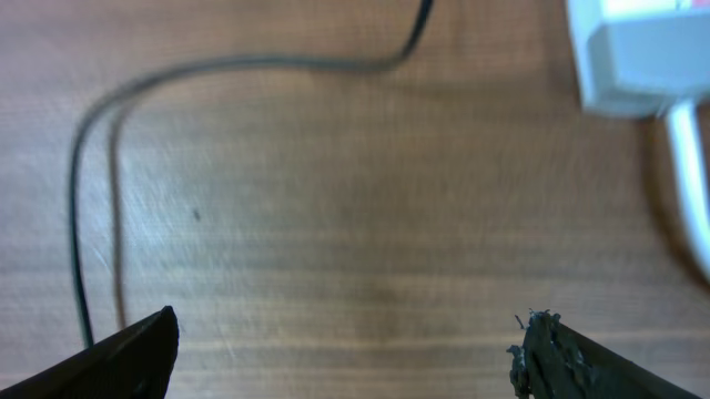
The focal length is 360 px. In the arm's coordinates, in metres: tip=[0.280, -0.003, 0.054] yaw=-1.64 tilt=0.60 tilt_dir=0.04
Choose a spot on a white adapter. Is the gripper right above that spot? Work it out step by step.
White adapter: pixel (639, 38)
Going straight down, the gripper lands at: (363, 302)
Error right in the image ≈ 0.112 m
Error up in the image ≈ 0.105 m
Image right, in the arm's axes = (cos(yaw), sin(yaw)) = (cos(-1.64), sin(-1.64)) = (-0.069, -0.998)
Image up, in the arm's axes = (-sin(yaw), cos(yaw)) = (0.998, -0.069)
Move = error right × image right + error up × image up = 0.112 × (-0.069, -0.998) + 0.105 × (0.998, -0.069) = (0.097, -0.119) m
New position = tip + move = (0.280, -0.003) + (0.097, -0.119) = (0.377, -0.122) m
Distance to move = √(0.097² + (-0.119)²) = 0.154 m
Lined up (within 0.02 m)? 0.154 ≥ 0.02, so no
